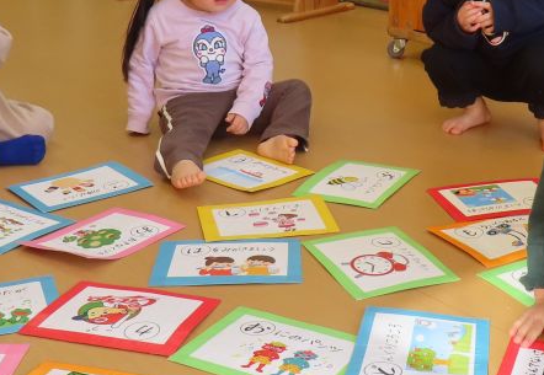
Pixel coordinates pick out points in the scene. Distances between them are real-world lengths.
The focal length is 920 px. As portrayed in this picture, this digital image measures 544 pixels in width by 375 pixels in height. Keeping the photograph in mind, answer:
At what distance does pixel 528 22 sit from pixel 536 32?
0.10 m

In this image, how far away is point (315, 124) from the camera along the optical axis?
2.36 meters

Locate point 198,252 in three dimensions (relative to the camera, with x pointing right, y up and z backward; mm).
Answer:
(-129, -114, -1629)

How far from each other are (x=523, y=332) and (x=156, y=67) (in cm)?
125

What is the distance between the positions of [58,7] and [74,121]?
1.72m

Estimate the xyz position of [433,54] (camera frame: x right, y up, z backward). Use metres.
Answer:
(0.41, 0.33, -2.30)

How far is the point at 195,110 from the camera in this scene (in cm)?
217

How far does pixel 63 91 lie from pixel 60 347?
149cm

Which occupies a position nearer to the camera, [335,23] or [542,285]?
[542,285]

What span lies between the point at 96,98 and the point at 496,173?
1.19 metres

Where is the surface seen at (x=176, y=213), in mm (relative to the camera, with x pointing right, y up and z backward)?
(-190, -51, -1828)

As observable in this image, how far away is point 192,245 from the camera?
166 centimetres

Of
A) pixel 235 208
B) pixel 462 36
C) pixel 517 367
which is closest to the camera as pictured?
pixel 517 367

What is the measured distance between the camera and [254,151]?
86.0 inches

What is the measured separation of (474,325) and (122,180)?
0.91 m

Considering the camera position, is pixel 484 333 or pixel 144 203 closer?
pixel 484 333

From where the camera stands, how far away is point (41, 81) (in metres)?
2.82

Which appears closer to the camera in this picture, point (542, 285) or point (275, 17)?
point (542, 285)

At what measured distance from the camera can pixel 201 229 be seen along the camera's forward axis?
5.74 ft

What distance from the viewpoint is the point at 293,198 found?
6.16ft

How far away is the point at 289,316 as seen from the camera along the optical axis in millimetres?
1419

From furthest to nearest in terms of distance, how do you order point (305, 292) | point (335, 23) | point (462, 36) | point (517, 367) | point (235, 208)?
point (335, 23) → point (462, 36) → point (235, 208) → point (305, 292) → point (517, 367)

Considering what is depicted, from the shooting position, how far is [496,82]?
2251 millimetres
